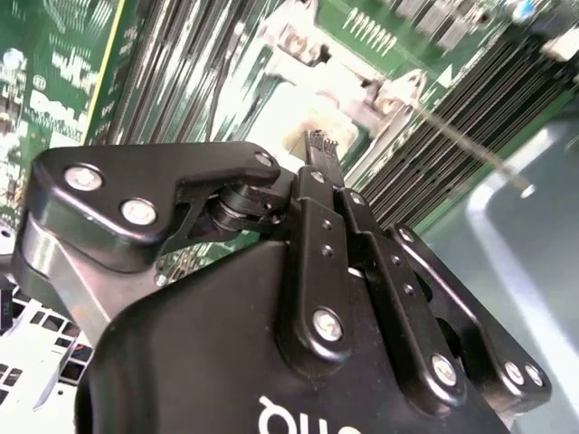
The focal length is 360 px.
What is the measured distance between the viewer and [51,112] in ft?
0.55

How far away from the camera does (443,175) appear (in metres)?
0.18

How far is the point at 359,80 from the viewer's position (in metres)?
0.15

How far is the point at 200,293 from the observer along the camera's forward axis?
0.07 metres

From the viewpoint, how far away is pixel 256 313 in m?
0.07

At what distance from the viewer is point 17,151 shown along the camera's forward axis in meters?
0.18

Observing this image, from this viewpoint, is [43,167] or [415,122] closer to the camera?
[43,167]

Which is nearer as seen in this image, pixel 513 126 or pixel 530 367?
pixel 530 367

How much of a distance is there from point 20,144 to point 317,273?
18.0cm

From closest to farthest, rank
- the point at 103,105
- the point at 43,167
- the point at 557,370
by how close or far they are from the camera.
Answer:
the point at 43,167, the point at 557,370, the point at 103,105

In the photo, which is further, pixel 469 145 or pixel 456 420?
pixel 469 145

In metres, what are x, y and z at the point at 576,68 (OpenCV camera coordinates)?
(0.108, -0.055, 0.133)

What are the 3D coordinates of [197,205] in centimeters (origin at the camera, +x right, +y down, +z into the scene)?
(-2.6, -0.3, 10.2)

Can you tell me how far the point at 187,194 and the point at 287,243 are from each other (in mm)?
29

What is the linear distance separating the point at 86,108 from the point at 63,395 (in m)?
0.14

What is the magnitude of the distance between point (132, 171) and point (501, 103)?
15.4 centimetres

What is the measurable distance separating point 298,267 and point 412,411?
3.6 cm

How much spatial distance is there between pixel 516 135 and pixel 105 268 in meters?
0.18

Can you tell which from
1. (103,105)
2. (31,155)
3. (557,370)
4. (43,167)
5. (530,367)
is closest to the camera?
(43,167)

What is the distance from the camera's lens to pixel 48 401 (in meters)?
0.18

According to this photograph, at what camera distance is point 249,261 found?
3.24 inches

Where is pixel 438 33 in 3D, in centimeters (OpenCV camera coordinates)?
(5.8, -7.0, 13.6)

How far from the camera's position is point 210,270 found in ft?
0.25
